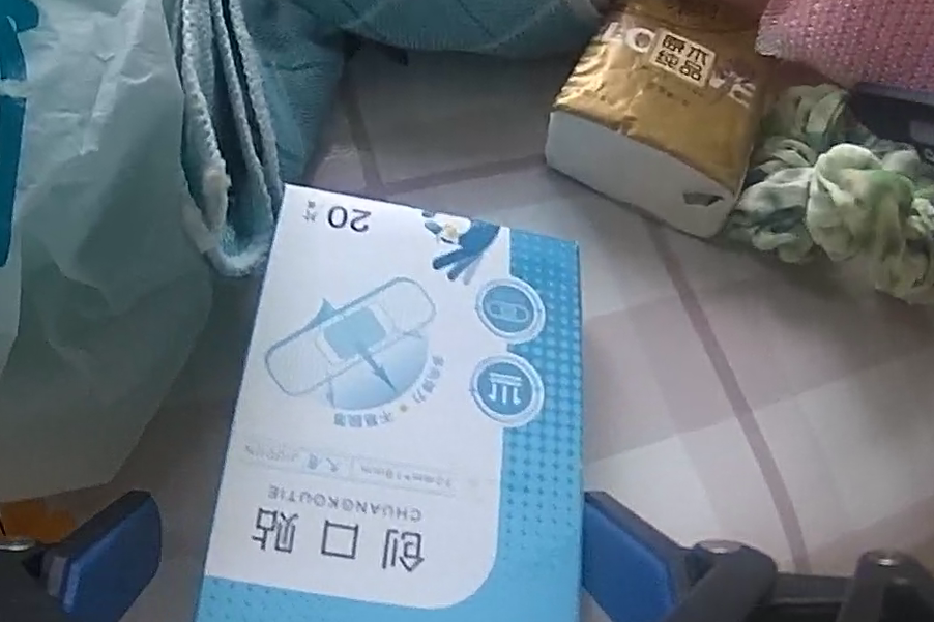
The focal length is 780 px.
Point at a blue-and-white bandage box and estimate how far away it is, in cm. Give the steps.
Position in the image: (398, 446)
Edges: (227, 444), (584, 500)
Size in the image = sqrt((584 - 227)**2 + (500 - 444)**2) = 361 px
True size ~ 6.6 cm
Depth = focal length * true size / size in the image = 780 * 6.6 / 361 = 14.3 cm
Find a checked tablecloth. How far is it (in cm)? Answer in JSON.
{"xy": [720, 393], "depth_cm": 18.2}
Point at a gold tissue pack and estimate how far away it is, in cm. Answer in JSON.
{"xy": [661, 104], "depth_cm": 19.4}
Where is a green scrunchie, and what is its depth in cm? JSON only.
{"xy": [837, 200], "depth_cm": 15.4}
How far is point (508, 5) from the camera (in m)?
0.204
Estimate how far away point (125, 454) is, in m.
0.169
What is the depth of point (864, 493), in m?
0.161
